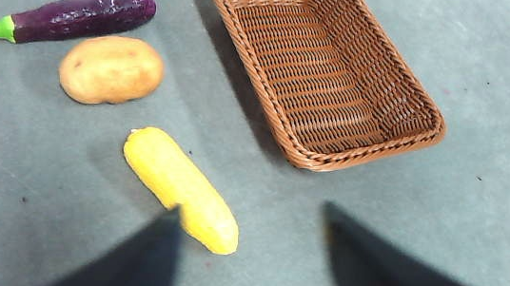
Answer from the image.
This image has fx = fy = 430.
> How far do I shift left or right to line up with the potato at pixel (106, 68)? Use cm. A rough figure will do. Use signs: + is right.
-13
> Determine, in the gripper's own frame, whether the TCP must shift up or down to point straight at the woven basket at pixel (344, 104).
down
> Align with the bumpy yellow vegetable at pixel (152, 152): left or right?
left
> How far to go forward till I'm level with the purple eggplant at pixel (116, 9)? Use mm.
356
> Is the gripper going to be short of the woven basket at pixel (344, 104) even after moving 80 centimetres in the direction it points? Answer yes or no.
No.
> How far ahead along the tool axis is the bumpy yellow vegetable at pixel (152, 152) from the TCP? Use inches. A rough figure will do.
9
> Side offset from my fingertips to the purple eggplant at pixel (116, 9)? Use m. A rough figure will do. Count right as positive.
-0.14
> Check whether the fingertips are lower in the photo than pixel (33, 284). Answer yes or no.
No.
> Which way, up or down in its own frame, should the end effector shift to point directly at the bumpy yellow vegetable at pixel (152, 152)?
down
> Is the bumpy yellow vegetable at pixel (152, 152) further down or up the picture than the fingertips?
Up.
